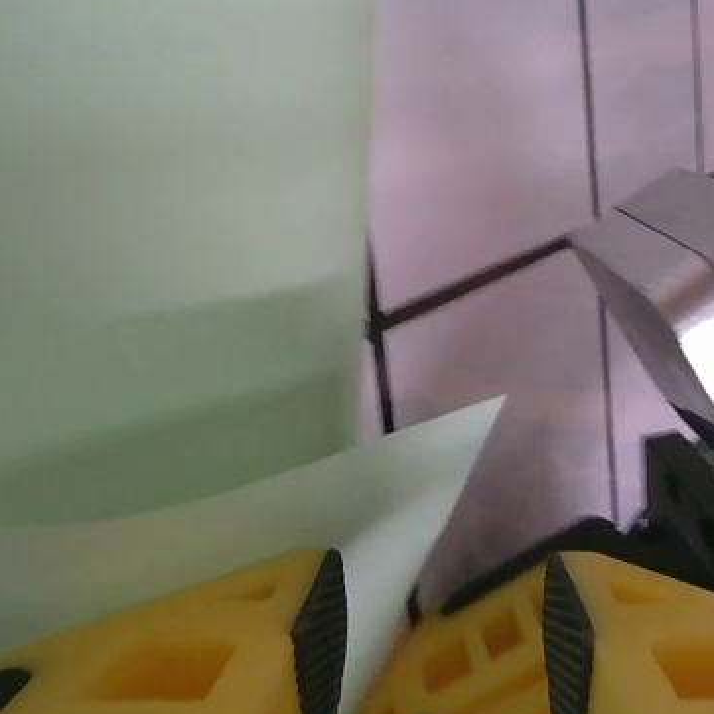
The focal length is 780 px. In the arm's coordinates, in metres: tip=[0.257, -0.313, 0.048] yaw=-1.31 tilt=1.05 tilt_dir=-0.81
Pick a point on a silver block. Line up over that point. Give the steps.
Silver block: pixel (705, 318)
Where the gripper would land: (336, 557)
Error right in the image ≈ 0.025 m
Error up in the image ≈ 0.032 m
Image right, in the arm's axes = (cos(yaw), sin(yaw)) = (cos(-1.31), sin(-1.31)) = (0.258, -0.966)
Image up, in the arm's axes = (-sin(yaw), cos(yaw)) = (0.966, 0.258)
Move = error right × image right + error up × image up = 0.025 × (0.258, -0.966) + 0.032 × (0.966, 0.258) = (0.037, -0.016) m
New position = tip + move = (0.257, -0.313) + (0.037, -0.016) = (0.294, -0.329) m
Length of the move = √(0.037² + (-0.016)²) = 0.040 m
Lined up already (within 0.02 m)? 0.040 ≥ 0.02, so no
